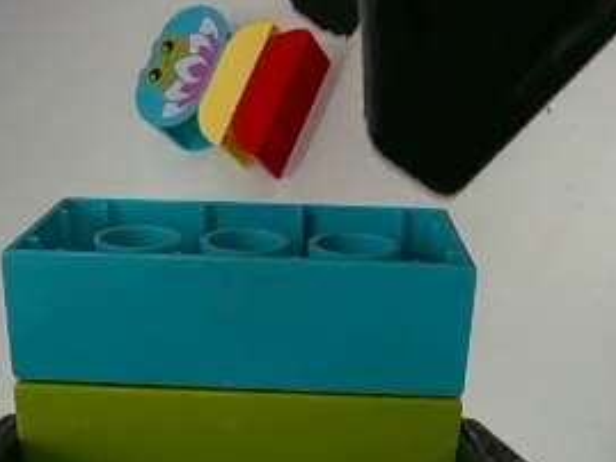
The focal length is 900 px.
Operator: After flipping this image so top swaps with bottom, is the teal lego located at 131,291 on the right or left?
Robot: left
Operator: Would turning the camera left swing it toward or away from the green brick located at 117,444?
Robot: toward
